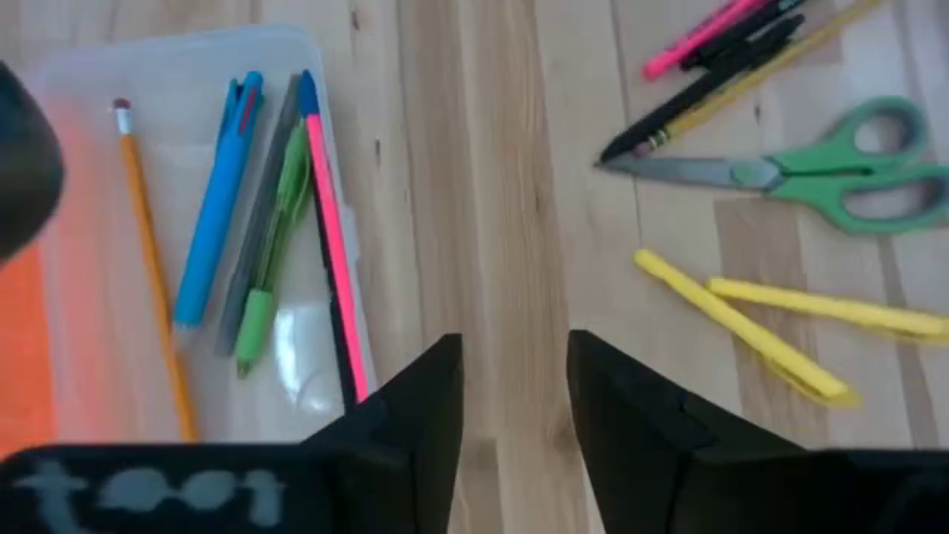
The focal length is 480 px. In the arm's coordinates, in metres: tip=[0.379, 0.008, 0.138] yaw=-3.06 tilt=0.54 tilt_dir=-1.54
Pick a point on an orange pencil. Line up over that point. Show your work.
Orange pencil: pixel (120, 104)
Spot straight below the gripper: (490, 359)
Offset right in the picture ~ -0.192 m
Offset up in the picture ~ 0.129 m
Picture right, in the arm's axes = (cos(yaw), sin(yaw)) = (cos(-3.06), sin(-3.06)) = (-0.997, -0.082)
Picture up, in the arm's axes = (-sin(yaw), cos(yaw)) = (0.082, -0.997)
Move = offset right * picture right + offset up * picture up = -0.192 * (-0.997, -0.082) + 0.129 * (0.082, -0.997) = (0.202, -0.113) m
Target = tip + move = (0.379, 0.008) + (0.202, -0.113) = (0.581, -0.105) m
Length of the move = sqrt(0.202**2 + (-0.113)**2) = 0.231 m
Lined up before moving (within 0.02 m)? 0.231 >= 0.02, so no
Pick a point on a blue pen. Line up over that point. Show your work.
Blue pen: pixel (245, 95)
Spot straight below the gripper: (490, 359)
Offset right in the picture ~ -0.128 m
Offset up in the picture ~ 0.133 m
Picture right, in the arm's axes = (cos(yaw), sin(yaw)) = (cos(-3.06), sin(-3.06)) = (-0.997, -0.082)
Picture up, in the arm's axes = (-sin(yaw), cos(yaw)) = (0.082, -0.997)
Move = offset right * picture right + offset up * picture up = -0.128 * (-0.997, -0.082) + 0.133 * (0.082, -0.997) = (0.139, -0.122) m
Target = tip + move = (0.379, 0.008) + (0.139, -0.122) = (0.518, -0.114) m
Length of the move = sqrt(0.139**2 + (-0.122)**2) = 0.185 m
Lined up before moving (within 0.02 m)? 0.185 >= 0.02, so no
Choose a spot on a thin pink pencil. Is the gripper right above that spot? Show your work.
Thin pink pencil: pixel (307, 88)
Spot straight below the gripper: (490, 359)
Offset right in the picture ~ -0.094 m
Offset up in the picture ~ 0.135 m
Picture right, in the arm's axes = (cos(yaw), sin(yaw)) = (cos(-3.06), sin(-3.06)) = (-0.997, -0.082)
Picture up, in the arm's axes = (-sin(yaw), cos(yaw)) = (0.082, -0.997)
Move = offset right * picture right + offset up * picture up = -0.094 * (-0.997, -0.082) + 0.135 * (0.082, -0.997) = (0.105, -0.127) m
Target = tip + move = (0.379, 0.008) + (0.105, -0.127) = (0.484, -0.119) m
Length of the move = sqrt(0.105**2 + (-0.127)**2) = 0.165 m
Lined up (within 0.02 m)? 0.165 >= 0.02, so no
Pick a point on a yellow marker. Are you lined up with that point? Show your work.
Yellow marker: pixel (811, 380)
Spot straight below the gripper: (490, 359)
Offset right in the picture ~ 0.164 m
Offset up in the picture ~ -0.011 m
Picture right, in the arm's axes = (cos(yaw), sin(yaw)) = (cos(-3.06), sin(-3.06)) = (-0.997, -0.082)
Picture up, in the arm's axes = (-sin(yaw), cos(yaw)) = (0.082, -0.997)
Move = offset right * picture right + offset up * picture up = 0.164 * (-0.997, -0.082) + (-0.011) * (0.082, -0.997) = (-0.164, -0.002) m
Target = tip + move = (0.379, 0.008) + (-0.164, -0.002) = (0.215, 0.006) m
Length of the move = sqrt((-0.164)**2 + (-0.002)**2) = 0.164 m
Lined up (within 0.02 m)? 0.164 >= 0.02, so no
